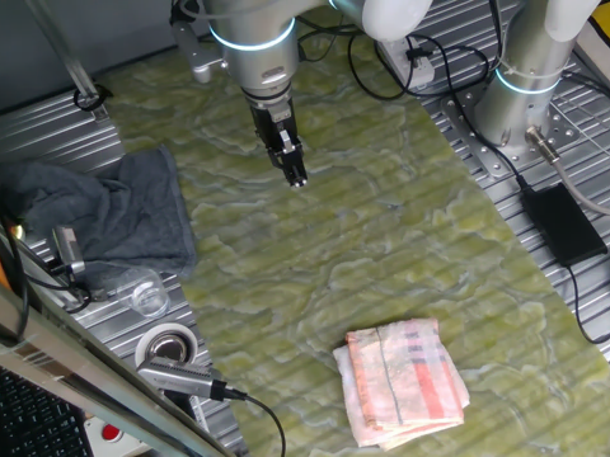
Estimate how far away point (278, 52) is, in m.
0.704
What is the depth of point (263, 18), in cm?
64.6
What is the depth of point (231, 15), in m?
0.636
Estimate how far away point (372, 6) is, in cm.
61.3
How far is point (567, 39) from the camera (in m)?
0.975
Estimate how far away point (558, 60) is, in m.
1.015
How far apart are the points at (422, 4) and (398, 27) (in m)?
0.037
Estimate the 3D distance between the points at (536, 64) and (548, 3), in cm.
13.7
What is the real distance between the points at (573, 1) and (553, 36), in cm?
8.0
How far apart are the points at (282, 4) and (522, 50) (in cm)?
50.5
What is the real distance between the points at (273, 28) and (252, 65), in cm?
5.9
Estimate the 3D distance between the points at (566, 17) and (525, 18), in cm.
7.7
